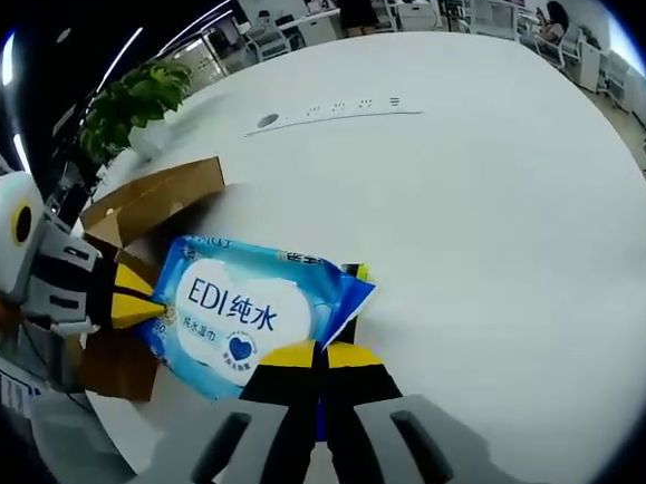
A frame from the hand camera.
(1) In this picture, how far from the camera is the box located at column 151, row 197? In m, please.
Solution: 0.176 metres
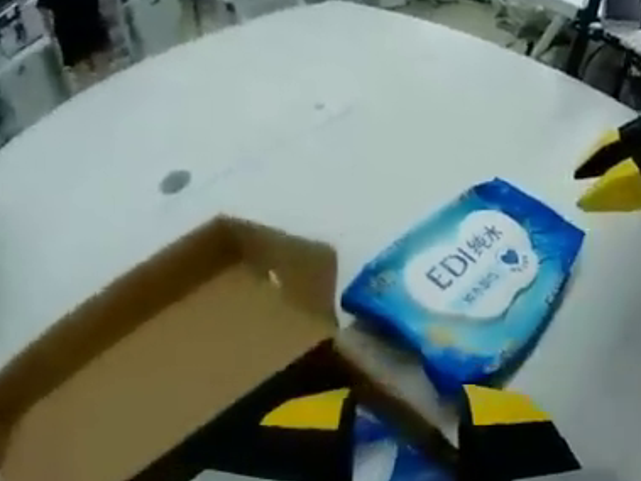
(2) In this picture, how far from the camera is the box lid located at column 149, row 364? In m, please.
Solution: 0.202 metres
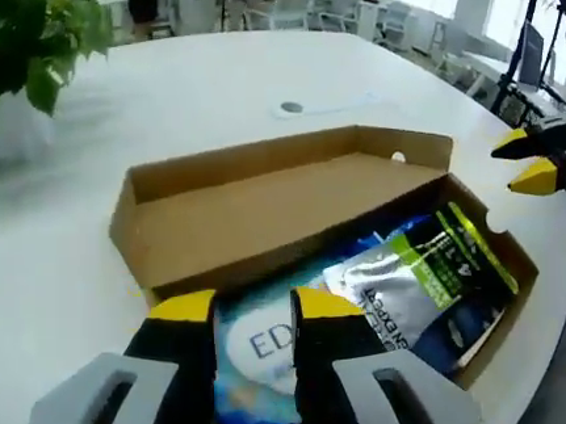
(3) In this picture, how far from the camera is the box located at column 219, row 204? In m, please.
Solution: 0.249 metres
